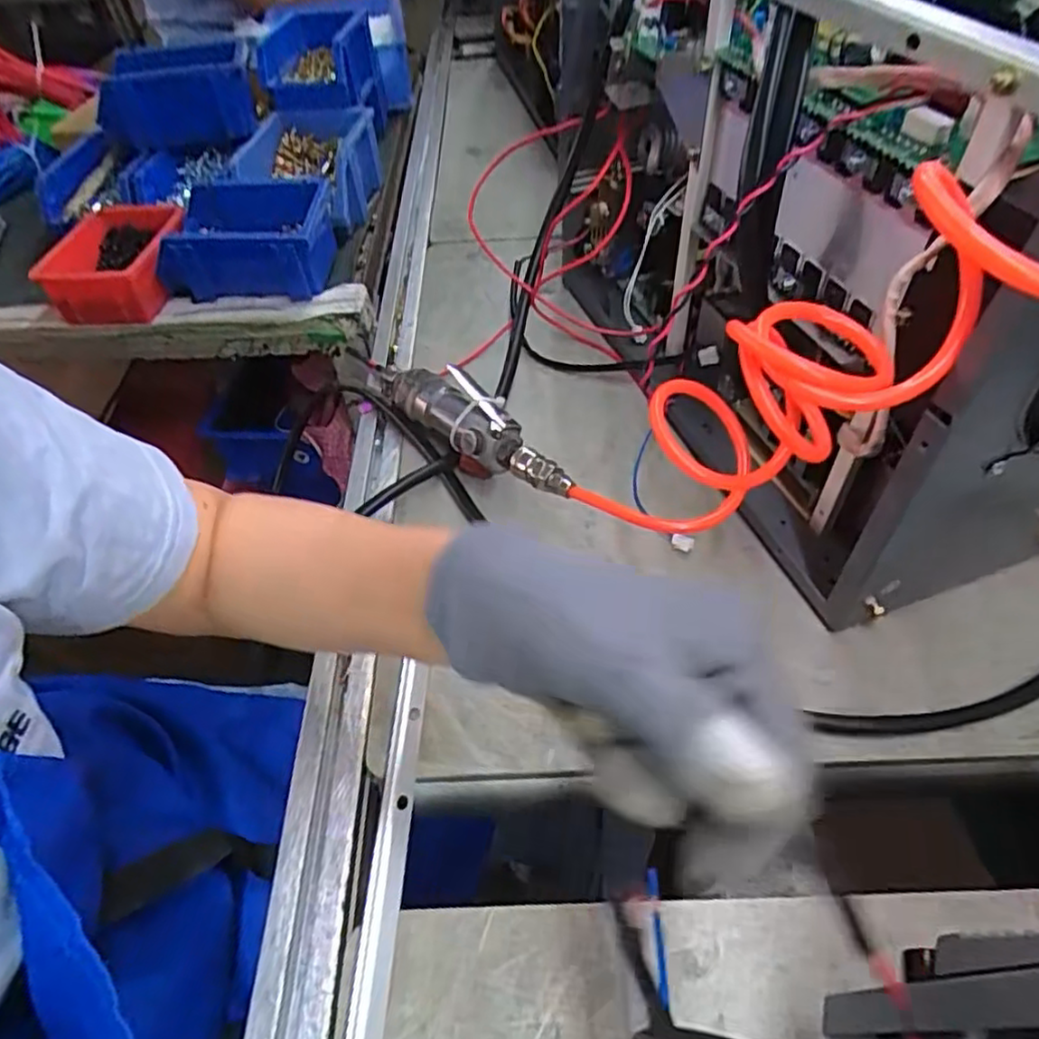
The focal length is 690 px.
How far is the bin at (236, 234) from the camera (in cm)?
68.5
